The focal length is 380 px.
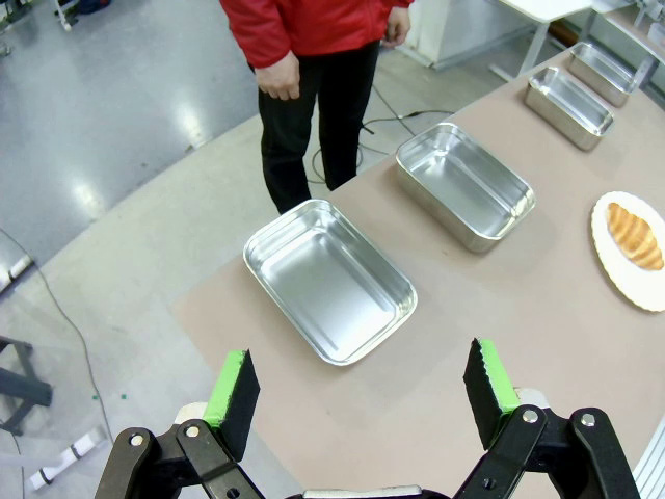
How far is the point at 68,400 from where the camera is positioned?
1.169 m

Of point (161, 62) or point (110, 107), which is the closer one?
point (110, 107)

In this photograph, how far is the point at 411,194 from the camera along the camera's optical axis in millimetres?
509

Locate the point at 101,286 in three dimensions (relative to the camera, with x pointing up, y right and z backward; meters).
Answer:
(-0.134, -0.996, -1.413)

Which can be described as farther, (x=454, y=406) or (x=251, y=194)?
(x=251, y=194)

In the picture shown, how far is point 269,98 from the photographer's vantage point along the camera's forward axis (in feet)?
2.997

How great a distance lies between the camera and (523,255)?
1.589ft

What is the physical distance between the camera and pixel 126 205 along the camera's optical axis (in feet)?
5.247

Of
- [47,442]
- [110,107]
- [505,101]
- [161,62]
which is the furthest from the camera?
[161,62]

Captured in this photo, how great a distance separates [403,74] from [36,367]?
7.939ft

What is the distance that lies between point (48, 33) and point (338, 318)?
14.136 feet

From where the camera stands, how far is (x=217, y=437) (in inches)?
3.57

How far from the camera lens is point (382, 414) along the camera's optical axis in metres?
0.392

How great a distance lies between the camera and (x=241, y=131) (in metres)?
1.797

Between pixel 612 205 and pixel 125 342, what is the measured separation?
1.569 meters

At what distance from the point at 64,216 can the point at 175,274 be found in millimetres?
780

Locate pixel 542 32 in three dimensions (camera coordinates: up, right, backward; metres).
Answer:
(0.855, 0.808, -1.112)

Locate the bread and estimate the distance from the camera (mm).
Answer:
(635, 235), 460 mm
